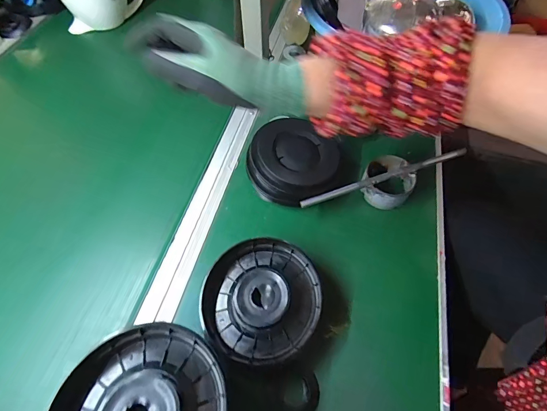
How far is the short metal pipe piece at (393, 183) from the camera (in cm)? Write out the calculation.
Edge pixels: (388, 155), (388, 210)
Actual span ≈ 8.9 cm
Span in pixels = 210 - 155 = 55 px
Focal length ≈ 340 px
Depth = focal length * actual span / span in pixels = 340 * 8.9 / 55 = 55.0 cm
